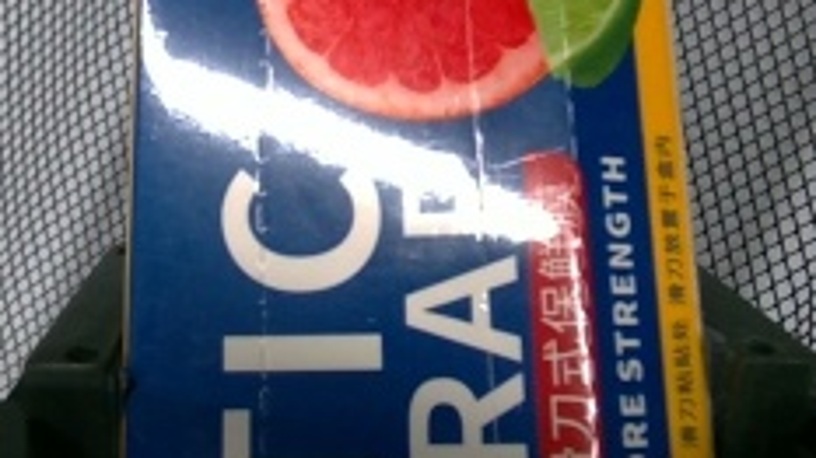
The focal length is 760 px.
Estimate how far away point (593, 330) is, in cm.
6.9
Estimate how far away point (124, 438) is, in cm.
7.2
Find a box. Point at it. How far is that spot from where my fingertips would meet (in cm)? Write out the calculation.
Where the fingertips would meet: at (381, 271), depth ~ 11.2 cm
Box: at (422, 456), depth ~ 6.8 cm
Ahead = object depth - fingertip depth = 6.8 - 11.2 = -4.4 cm
Right of the fingertips ~ 0.0 cm
Down from the fingertips ~ 1.4 cm
Total distance = sqrt(ahead**2 + right**2 + down**2) = sqrt((-4.4)**2 + 0.0**2 + 1.4**2) = 4.6 cm
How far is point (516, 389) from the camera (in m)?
0.069
